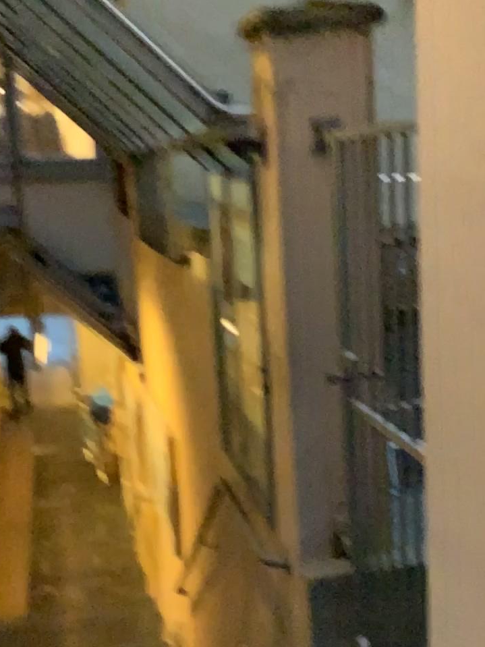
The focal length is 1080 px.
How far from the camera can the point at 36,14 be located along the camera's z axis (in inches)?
166

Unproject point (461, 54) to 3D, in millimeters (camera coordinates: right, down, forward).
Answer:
(383, -467, 1883)

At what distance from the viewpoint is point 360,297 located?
3462mm

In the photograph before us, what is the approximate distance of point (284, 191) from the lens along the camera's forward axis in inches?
143

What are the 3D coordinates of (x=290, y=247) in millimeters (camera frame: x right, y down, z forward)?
(160, -254, 3618)

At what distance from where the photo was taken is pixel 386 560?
3.26 meters

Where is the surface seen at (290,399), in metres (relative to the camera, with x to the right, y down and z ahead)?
(0.16, 0.25, 3.62)

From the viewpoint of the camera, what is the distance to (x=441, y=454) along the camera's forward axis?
2.18m

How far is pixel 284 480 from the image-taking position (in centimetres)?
366

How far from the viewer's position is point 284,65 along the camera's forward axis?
11.7ft

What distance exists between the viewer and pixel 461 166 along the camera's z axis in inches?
75.7

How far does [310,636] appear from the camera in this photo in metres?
3.61
